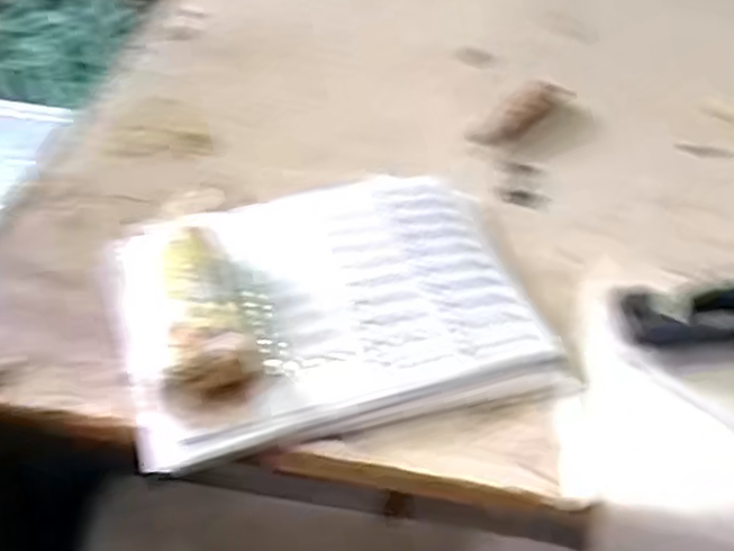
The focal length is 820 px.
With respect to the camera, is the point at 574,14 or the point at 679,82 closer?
the point at 679,82

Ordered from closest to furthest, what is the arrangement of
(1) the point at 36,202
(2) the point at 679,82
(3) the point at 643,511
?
(3) the point at 643,511 < (1) the point at 36,202 < (2) the point at 679,82

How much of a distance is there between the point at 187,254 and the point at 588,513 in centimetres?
30.3

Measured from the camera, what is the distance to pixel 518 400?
1.668ft

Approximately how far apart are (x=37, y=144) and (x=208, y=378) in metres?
0.348

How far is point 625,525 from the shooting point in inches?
17.89

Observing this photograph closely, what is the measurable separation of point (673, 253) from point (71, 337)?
443mm

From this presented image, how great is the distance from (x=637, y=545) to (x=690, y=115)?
47.9cm

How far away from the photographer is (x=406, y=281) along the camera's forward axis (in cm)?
56.9

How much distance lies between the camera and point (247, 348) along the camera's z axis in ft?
1.623

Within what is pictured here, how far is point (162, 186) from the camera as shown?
2.161 ft

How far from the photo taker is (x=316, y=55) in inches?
32.42

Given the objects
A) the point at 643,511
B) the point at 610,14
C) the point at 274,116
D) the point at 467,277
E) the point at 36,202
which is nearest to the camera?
the point at 643,511

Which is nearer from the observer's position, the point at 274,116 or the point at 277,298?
the point at 277,298

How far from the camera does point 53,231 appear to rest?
0.615 m

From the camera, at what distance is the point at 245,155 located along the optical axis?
2.305 ft

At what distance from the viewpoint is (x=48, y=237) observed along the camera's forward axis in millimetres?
609

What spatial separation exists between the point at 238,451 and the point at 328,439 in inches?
2.07

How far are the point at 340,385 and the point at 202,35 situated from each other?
1.576ft

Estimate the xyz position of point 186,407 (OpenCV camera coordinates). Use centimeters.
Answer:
(-10.4, 7.6, 46.9)

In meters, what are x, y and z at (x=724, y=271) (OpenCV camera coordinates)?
(0.267, -0.003, 0.607)

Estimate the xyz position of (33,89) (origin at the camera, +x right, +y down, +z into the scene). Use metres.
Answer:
(-0.449, -0.250, 1.105)

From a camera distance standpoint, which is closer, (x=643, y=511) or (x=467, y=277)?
(x=643, y=511)
